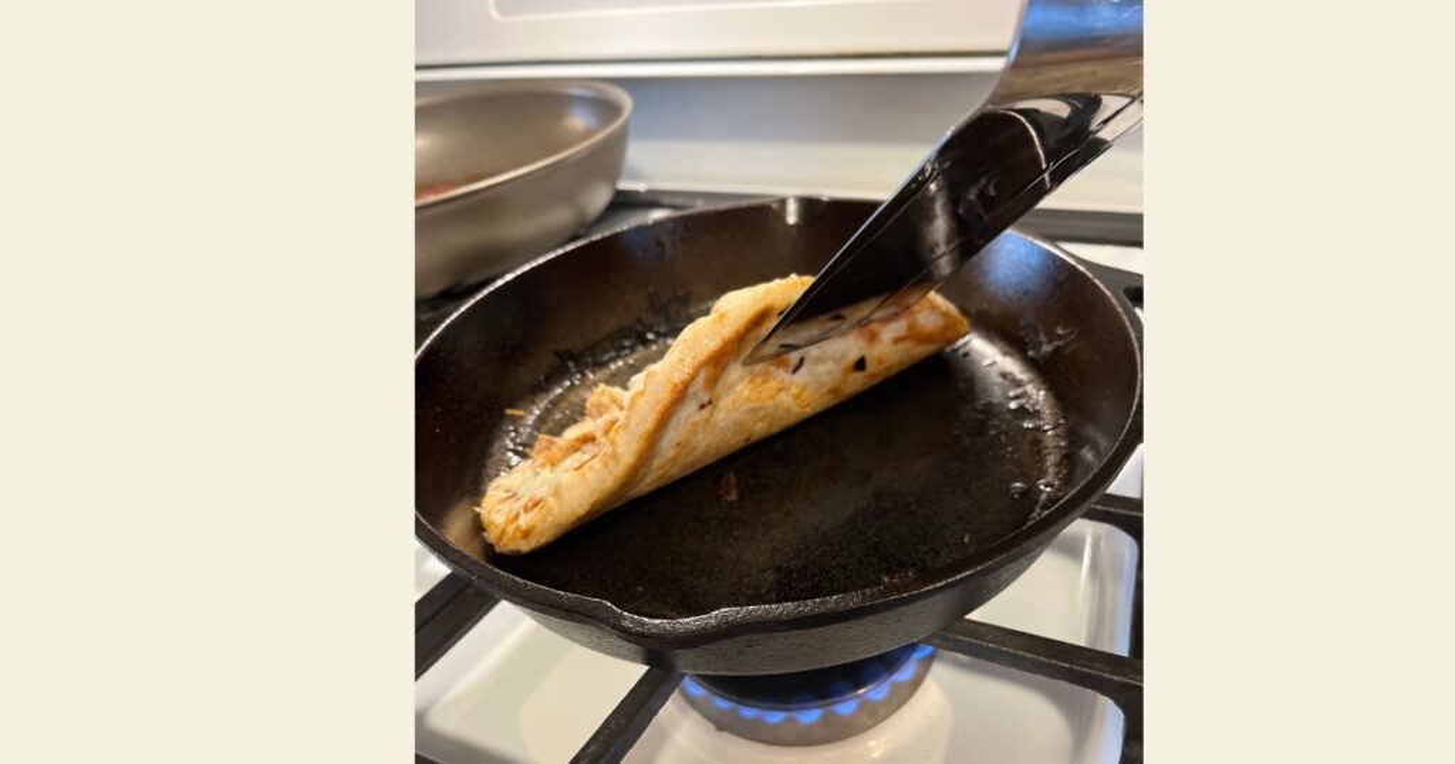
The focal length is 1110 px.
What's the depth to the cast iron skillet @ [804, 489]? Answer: 38.1 cm.
